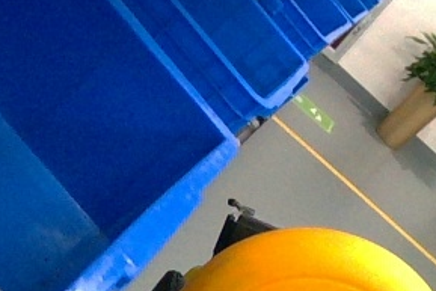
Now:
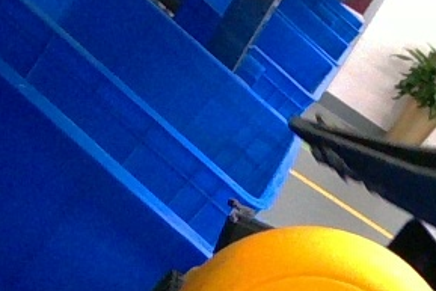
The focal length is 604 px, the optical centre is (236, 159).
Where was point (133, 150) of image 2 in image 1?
[153, 35]
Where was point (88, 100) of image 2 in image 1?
out of view
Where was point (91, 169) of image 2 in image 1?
[118, 28]
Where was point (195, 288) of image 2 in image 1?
on the gripper
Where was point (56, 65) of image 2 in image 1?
out of view
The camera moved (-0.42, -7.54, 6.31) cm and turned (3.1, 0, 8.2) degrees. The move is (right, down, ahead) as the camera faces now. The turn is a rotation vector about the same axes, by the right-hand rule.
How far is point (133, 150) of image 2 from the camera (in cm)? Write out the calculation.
In image 1: (153, 35)
Lens distortion: small
With the camera's turn undone = (153, 35) rotated by (-3.1, 0, -8.2) degrees = (139, 82)
Shift in y = 82 − 150 = -68 px
Pixels from centre = 82 − 159 = -77 px
Depth = (focal length × move down − pixels from centre × move ahead) / shift = (604 × (-7.54) − (-77) × 6.31) / (-68) = (-4554.16 − (-485.87)) / (-68) = -4068.29 / (-68) = 59.8 cm
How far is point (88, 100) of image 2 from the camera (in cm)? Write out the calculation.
In image 1: out of view, so can't triangulate
Depth ≈ 58.9 cm
